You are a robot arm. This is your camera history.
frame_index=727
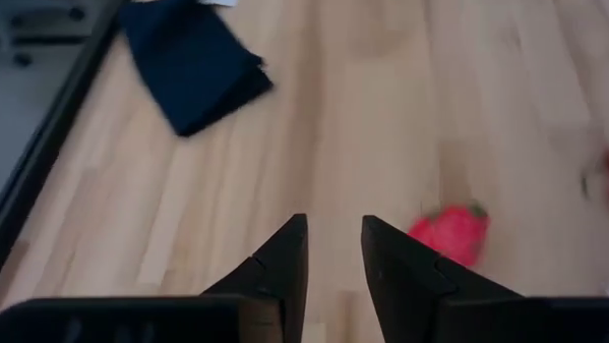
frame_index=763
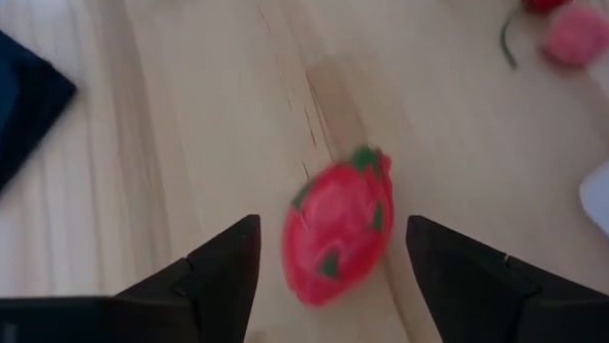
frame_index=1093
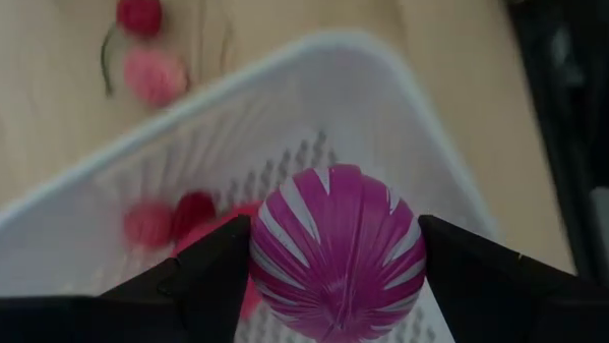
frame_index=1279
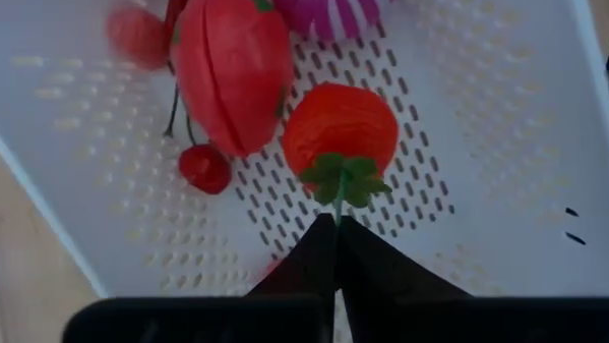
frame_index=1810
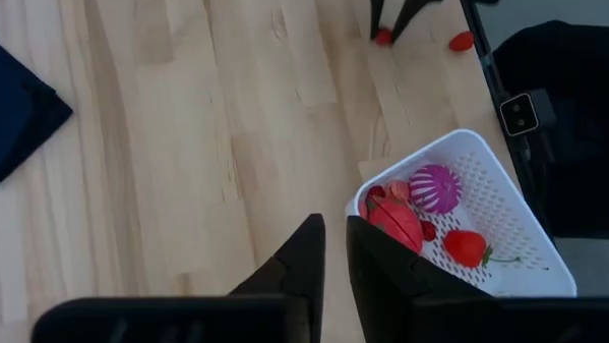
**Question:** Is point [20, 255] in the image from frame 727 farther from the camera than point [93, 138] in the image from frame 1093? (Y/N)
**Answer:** Y.

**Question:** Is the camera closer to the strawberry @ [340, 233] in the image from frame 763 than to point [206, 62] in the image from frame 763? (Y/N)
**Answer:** Y.

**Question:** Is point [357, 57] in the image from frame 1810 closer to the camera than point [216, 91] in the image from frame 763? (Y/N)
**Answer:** N.

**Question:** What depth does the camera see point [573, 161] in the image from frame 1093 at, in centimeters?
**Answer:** 18.6 centimetres.

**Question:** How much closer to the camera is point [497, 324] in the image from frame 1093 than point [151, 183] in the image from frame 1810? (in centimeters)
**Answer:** 29.4 centimetres.

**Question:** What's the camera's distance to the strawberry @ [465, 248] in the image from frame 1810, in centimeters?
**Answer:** 35.8 centimetres.

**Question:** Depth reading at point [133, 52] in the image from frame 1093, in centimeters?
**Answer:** 18.7 centimetres.

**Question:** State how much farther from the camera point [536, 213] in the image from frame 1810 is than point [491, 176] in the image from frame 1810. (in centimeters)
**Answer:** 6.7 centimetres.

